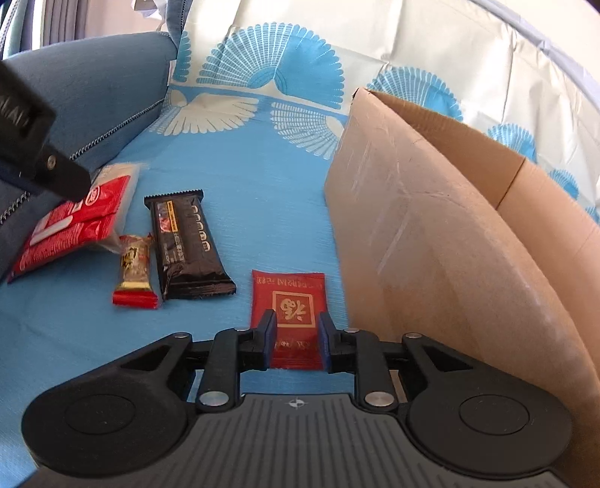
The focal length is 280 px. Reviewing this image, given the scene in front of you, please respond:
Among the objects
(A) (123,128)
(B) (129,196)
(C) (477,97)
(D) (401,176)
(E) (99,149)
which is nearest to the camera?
(D) (401,176)

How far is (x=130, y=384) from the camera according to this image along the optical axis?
5.6 cm

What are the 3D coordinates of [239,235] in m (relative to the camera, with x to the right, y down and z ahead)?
(-0.050, -0.014, 0.239)

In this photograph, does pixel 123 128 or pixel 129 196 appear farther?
pixel 123 128

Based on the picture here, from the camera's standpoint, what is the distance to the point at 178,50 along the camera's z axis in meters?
0.393

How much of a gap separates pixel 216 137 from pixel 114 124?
0.154 metres

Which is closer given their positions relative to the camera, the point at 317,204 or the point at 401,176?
the point at 401,176

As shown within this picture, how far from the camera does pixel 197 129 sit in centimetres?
38.6

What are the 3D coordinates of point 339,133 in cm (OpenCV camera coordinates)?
(7.5, -21.1, 46.6)

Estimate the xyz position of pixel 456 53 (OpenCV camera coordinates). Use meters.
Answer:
(0.348, -0.432, 0.422)

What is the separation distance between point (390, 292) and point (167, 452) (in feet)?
0.408

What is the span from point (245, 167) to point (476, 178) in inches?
11.91

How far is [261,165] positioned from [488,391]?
0.333m

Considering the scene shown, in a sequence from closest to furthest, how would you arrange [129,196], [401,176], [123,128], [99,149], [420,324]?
[420,324] < [401,176] < [129,196] < [99,149] < [123,128]

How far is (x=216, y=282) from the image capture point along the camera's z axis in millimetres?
184

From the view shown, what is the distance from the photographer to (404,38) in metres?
0.413

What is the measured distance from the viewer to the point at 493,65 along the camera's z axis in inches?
16.54

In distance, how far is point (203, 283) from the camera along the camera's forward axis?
18.0 cm

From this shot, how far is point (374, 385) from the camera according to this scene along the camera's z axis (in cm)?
6.3

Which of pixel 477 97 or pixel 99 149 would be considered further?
pixel 477 97

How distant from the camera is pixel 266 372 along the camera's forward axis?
6.12 inches

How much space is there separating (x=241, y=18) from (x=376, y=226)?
0.503 m

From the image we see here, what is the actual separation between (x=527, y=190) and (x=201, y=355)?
41.8cm
